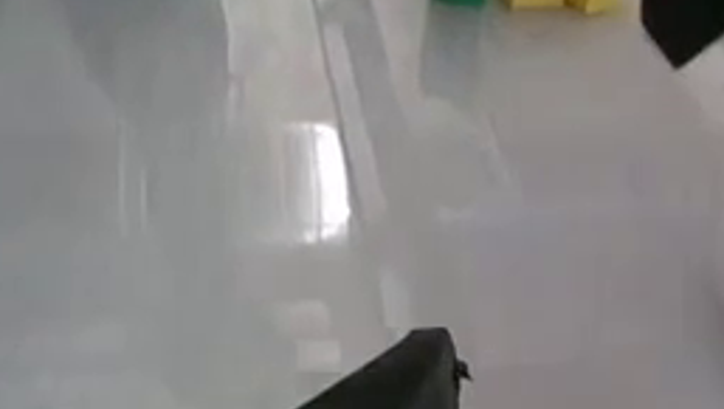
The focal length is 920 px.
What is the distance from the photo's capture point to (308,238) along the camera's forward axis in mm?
338

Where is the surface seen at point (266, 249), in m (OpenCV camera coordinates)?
(-0.031, 0.016, 0.332)

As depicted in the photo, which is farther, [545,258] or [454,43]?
[454,43]

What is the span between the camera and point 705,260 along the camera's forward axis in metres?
0.340

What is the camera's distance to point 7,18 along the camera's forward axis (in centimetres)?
42.9

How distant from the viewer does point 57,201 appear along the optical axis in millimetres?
345

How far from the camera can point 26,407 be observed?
281 mm

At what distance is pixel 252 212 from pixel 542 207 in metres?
0.109

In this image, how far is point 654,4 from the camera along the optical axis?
0.213 metres

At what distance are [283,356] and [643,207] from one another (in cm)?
15.9

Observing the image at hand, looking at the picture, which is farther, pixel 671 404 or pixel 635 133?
pixel 635 133

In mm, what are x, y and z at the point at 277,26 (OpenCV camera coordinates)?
(-36, -81, 443)

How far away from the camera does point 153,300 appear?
31.3 cm

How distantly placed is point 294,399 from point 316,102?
0.499 feet

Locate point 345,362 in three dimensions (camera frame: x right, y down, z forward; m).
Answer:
(-0.004, 0.050, 0.297)

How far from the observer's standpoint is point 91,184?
13.87 inches

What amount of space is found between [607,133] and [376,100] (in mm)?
102

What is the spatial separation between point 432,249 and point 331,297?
0.141 feet

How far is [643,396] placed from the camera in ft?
0.955

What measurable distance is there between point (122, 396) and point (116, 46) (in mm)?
185

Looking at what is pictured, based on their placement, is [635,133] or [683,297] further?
[635,133]

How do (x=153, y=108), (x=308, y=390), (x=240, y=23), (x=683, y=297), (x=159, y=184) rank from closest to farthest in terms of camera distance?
(x=308, y=390) < (x=683, y=297) < (x=159, y=184) < (x=153, y=108) < (x=240, y=23)

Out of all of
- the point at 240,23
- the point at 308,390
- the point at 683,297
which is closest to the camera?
the point at 308,390
